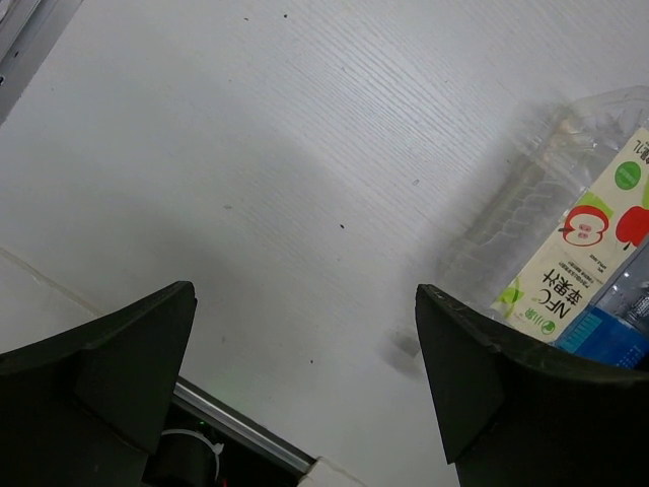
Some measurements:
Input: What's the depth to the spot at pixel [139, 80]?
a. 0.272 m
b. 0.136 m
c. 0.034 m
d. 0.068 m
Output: a
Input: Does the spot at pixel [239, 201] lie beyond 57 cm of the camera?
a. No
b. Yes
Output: a
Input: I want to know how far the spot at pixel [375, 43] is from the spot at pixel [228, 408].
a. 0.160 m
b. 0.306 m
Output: b
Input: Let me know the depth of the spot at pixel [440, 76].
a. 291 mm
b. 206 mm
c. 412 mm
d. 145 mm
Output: a
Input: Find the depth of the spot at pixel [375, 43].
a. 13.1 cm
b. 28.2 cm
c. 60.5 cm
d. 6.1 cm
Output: b
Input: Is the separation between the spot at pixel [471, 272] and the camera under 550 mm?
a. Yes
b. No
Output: a
